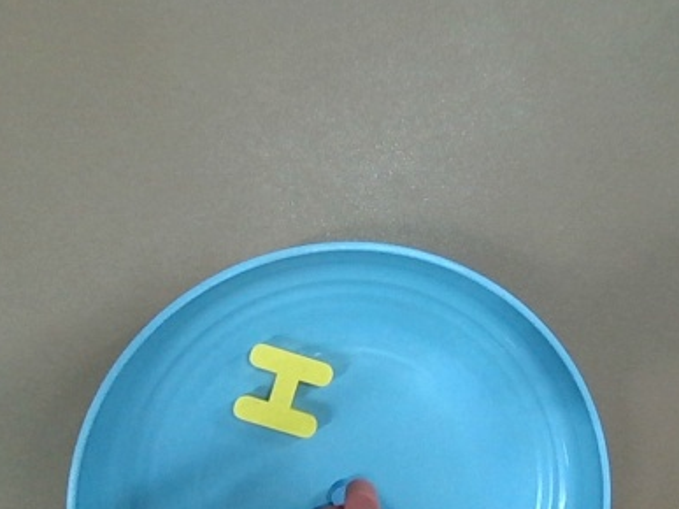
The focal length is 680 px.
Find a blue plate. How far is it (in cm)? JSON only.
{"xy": [455, 404], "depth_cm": 26.8}
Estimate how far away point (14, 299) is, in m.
0.250
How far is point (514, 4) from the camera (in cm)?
26.2
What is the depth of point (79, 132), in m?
0.248
